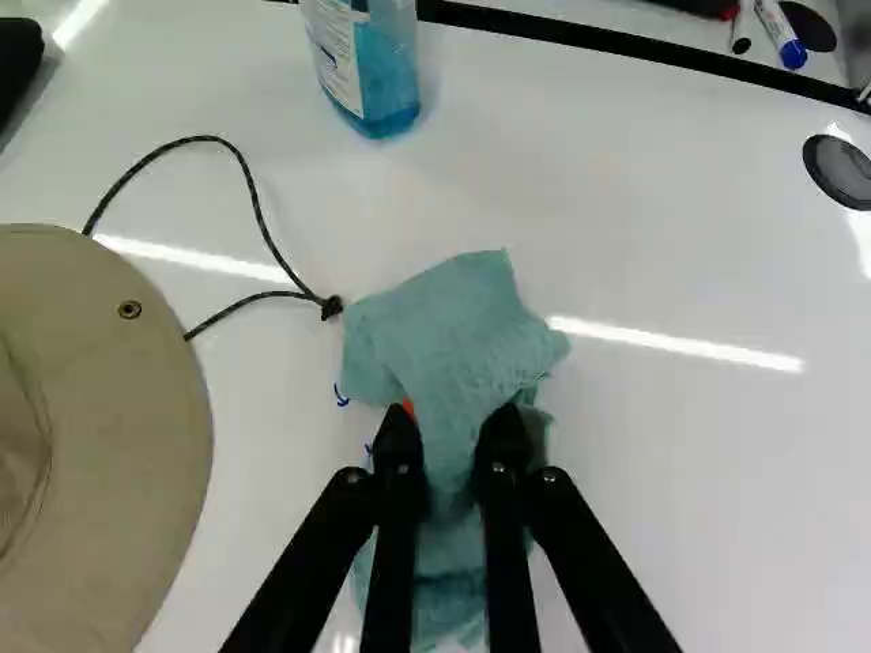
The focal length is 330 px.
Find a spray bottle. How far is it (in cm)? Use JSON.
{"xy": [369, 67], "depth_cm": 21.4}
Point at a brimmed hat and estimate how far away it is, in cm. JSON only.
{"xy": [101, 449], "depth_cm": 17.9}
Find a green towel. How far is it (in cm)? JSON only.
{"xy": [449, 340], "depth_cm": 14.6}
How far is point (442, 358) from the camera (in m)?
0.142
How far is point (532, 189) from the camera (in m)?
0.265
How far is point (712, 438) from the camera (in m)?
0.217
